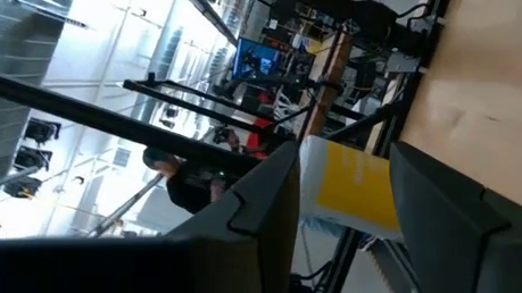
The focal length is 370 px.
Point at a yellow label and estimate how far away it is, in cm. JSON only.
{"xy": [355, 193], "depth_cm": 47.9}
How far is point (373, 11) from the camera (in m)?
0.74
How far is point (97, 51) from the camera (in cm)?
404.8
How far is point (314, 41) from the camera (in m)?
2.86
